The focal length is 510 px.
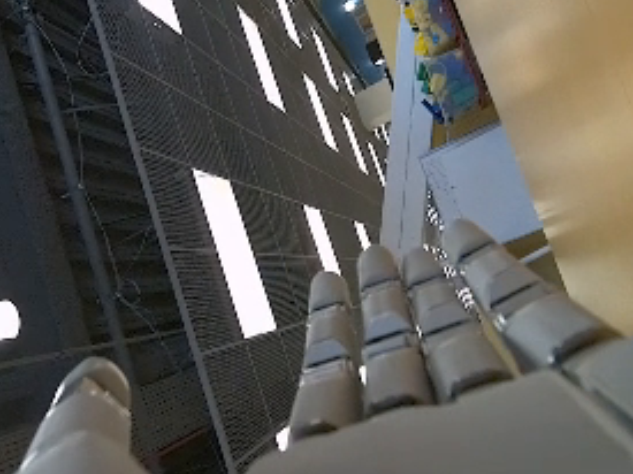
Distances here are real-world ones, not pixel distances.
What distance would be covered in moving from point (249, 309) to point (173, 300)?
571mm

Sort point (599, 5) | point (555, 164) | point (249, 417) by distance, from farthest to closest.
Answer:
point (249, 417) > point (555, 164) > point (599, 5)

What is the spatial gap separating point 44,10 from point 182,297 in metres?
2.488

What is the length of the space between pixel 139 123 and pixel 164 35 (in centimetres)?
106.9

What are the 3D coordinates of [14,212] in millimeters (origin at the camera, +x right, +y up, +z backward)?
(-1981, 144, -3125)

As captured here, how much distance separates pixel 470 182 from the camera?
4.362 m

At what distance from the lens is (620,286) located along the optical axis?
0.743 metres

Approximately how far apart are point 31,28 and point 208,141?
1.467 metres

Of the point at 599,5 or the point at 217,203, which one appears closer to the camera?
the point at 599,5

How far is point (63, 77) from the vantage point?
367.1 cm

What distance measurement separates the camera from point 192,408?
3.115 metres

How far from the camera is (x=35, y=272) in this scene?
9.948 feet

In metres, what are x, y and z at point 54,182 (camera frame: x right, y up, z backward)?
(-1.859, 0.347, -3.411)

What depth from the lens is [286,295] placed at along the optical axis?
4.479m

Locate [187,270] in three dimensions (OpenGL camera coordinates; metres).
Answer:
(-0.844, -0.203, -3.189)

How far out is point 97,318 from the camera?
3208 mm

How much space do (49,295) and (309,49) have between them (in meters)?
4.141

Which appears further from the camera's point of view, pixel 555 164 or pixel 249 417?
pixel 249 417

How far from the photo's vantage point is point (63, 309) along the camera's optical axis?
302.2cm

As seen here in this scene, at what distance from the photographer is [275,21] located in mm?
5829

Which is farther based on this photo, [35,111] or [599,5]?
[35,111]

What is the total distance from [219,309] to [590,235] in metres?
2.823

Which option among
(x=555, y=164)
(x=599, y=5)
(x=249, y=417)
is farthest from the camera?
(x=249, y=417)
